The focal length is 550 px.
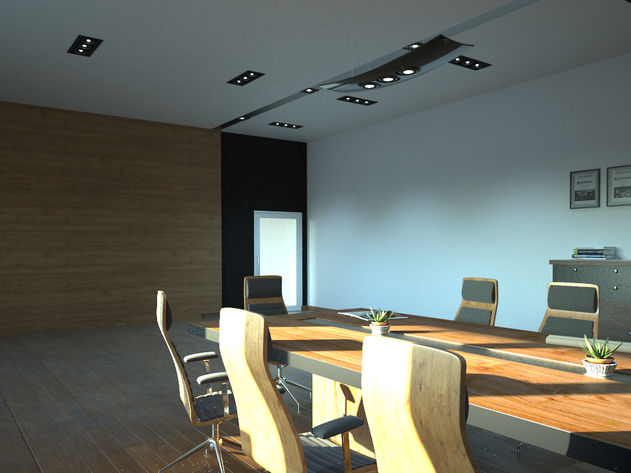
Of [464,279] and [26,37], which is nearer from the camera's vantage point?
[464,279]

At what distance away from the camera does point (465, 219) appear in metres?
8.57

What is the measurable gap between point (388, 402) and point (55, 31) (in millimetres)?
5958

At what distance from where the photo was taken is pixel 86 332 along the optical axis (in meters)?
8.93

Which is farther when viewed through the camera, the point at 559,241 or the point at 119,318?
the point at 119,318

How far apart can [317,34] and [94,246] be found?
5.66 meters

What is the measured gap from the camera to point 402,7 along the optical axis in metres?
5.28

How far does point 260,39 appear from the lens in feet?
20.0

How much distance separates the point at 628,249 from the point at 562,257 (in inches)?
33.3

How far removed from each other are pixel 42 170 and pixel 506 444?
8.25m

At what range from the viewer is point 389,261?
32.8 feet

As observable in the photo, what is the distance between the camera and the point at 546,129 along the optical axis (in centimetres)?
742

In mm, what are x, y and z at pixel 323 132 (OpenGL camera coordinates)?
(167, 2611, -10990)

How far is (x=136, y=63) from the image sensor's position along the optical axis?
22.6ft

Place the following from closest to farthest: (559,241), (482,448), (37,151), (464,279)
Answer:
1. (482,448)
2. (464,279)
3. (559,241)
4. (37,151)

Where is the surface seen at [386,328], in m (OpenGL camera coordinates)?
(0.49, -0.46, -3.74)

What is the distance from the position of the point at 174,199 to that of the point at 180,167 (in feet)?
2.04

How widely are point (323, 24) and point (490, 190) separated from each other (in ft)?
12.6

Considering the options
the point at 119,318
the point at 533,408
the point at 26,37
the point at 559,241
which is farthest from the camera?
the point at 119,318

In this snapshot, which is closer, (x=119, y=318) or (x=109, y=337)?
(x=109, y=337)

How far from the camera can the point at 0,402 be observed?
4908mm

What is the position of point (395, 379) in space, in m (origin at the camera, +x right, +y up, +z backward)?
(0.23, -0.34, -1.55)

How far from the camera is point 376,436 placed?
1710 mm
